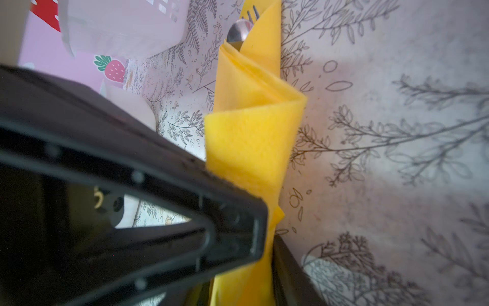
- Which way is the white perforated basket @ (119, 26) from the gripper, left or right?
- Left.
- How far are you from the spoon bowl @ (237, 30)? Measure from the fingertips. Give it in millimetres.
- 132mm.
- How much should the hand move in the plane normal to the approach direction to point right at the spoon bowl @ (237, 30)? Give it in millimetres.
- Left by 1mm and up by 103mm.
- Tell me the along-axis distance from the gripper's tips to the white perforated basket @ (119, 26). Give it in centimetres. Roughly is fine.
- 14cm.
